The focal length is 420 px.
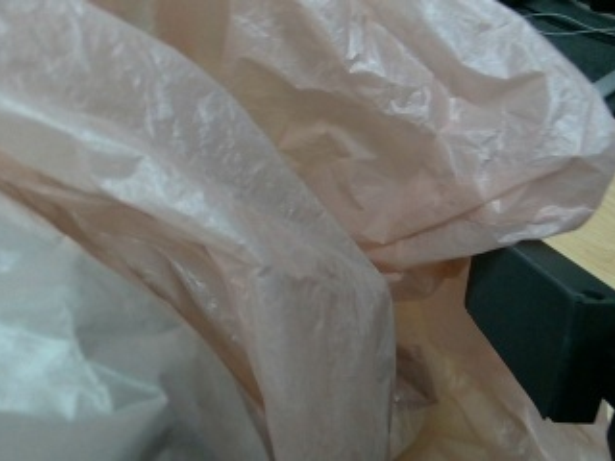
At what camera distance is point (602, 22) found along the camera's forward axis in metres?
1.788

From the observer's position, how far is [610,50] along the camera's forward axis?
168.9cm

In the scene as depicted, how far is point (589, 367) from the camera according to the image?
0.225 feet

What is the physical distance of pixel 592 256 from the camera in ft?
1.124
